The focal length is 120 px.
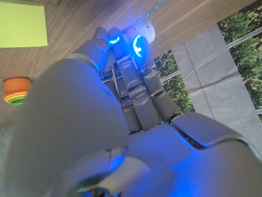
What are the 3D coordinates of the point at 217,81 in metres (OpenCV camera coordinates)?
(0.277, -0.050, 0.396)

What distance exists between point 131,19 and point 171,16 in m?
0.098

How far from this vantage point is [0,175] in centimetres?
77.8

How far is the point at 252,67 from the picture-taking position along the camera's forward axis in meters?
0.350

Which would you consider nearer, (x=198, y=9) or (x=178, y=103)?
(x=198, y=9)

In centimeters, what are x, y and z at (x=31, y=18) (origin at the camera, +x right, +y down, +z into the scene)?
(-12.4, -9.1, 15.4)

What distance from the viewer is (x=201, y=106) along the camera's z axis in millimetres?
425

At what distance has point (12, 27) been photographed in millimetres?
155

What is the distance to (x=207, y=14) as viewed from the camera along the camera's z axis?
0.311 metres

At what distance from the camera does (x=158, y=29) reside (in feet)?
0.978

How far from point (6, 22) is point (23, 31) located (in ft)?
0.065

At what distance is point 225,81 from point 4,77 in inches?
22.71

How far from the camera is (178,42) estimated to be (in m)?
0.421

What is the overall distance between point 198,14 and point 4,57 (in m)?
0.401

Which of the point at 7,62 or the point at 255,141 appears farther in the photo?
the point at 255,141

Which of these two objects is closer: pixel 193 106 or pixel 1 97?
pixel 1 97

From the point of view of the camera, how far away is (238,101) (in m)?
0.371

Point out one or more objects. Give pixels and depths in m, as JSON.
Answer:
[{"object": "yellow sticky note", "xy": [7, 22], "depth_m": 0.147}]
